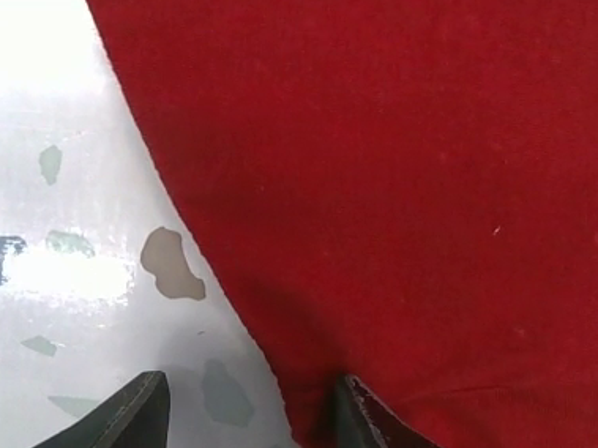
Q: Please report the left/right offset of the red cloth seen at column 459, row 139 from the gripper. Give it in centimetres. Reply in plain English.
A: Around 4.8cm to the right.
Q: Distance the end effector must still advance to come level with the red cloth seen at column 459, row 139 (centimetres)? Reply in plain English.
A: Close to 3.6cm.
